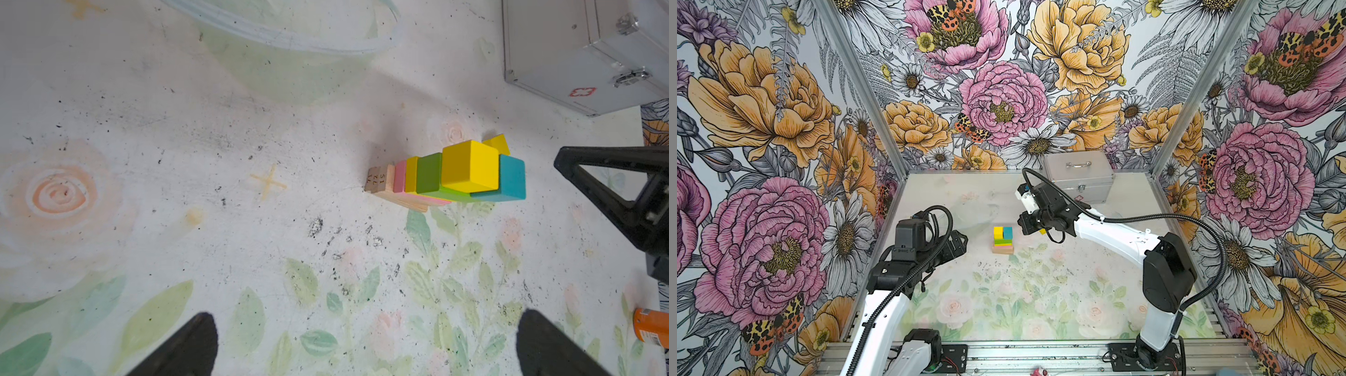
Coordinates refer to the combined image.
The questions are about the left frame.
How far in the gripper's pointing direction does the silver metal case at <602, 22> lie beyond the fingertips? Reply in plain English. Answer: Roughly 13.0 in.
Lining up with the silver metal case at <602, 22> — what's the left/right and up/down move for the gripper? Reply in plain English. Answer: 11.2 in to the right and 2.1 in up to line up with the silver metal case at <602, 22>.
